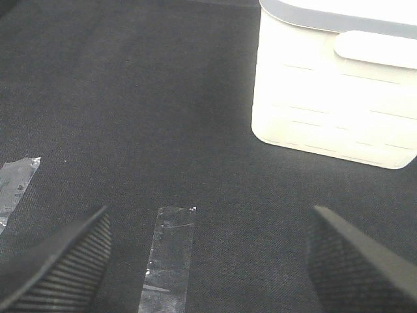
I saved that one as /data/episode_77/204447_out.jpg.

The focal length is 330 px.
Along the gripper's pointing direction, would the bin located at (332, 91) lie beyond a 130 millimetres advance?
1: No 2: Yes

2

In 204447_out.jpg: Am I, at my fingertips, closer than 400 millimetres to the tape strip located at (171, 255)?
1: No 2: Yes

2

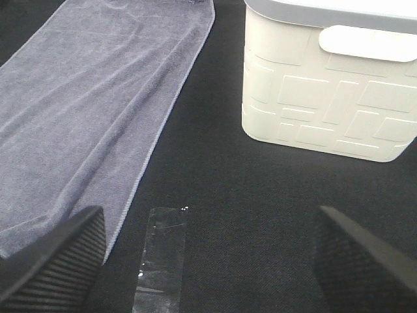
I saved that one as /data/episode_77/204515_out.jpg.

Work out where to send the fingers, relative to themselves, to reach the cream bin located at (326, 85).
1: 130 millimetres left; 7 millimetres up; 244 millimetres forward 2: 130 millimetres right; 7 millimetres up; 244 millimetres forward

2

